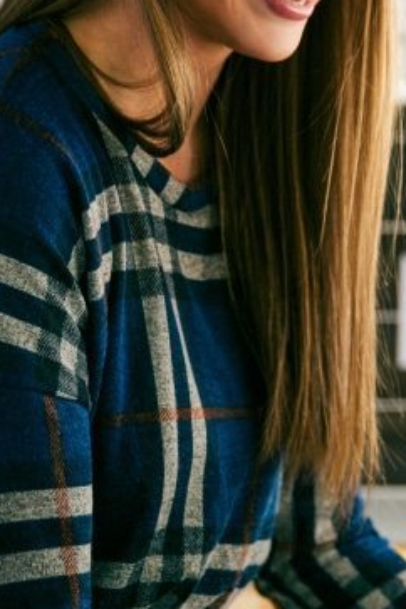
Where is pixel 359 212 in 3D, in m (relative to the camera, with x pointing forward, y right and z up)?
(1.28, 0.12, 0.07)

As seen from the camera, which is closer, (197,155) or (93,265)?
(93,265)

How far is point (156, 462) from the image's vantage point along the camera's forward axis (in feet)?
3.55

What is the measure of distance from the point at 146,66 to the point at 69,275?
0.18 m

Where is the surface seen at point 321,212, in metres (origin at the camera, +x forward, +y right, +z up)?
(1.27, 0.09, 0.07)

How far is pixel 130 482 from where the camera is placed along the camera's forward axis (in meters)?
1.07

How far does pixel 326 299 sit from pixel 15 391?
382 mm

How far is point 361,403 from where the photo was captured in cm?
129

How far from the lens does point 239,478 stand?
3.87ft

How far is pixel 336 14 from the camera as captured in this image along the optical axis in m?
1.26

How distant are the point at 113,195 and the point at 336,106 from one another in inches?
10.3

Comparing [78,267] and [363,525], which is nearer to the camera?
[78,267]

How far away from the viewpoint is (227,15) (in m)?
1.10

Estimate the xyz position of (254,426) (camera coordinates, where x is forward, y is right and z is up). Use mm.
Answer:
(1206, 35, -85)

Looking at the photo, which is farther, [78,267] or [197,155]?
[197,155]

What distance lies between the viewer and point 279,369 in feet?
3.96

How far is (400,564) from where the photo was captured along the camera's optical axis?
134 centimetres

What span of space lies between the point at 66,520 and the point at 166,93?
298 millimetres

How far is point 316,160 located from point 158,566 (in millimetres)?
332

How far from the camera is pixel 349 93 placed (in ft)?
4.15

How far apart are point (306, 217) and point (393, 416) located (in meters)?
1.22
